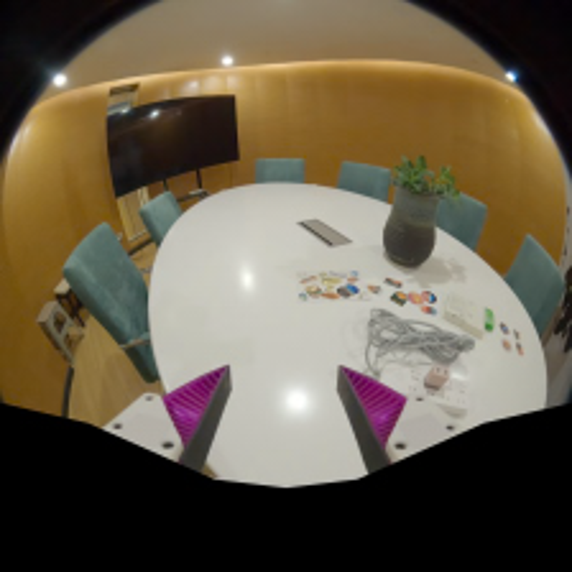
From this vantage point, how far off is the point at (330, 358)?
Somewhere near 45.1 centimeters.
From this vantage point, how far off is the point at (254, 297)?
Somewhere near 62.3 centimeters.
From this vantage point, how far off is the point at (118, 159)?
Somewhere near 152.1 centimeters.
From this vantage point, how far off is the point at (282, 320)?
Somewhere near 54.7 centimeters.
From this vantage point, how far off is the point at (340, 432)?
Somewhere near 31.9 centimeters.
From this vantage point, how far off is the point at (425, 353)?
Somewhere near 43.2 centimeters.
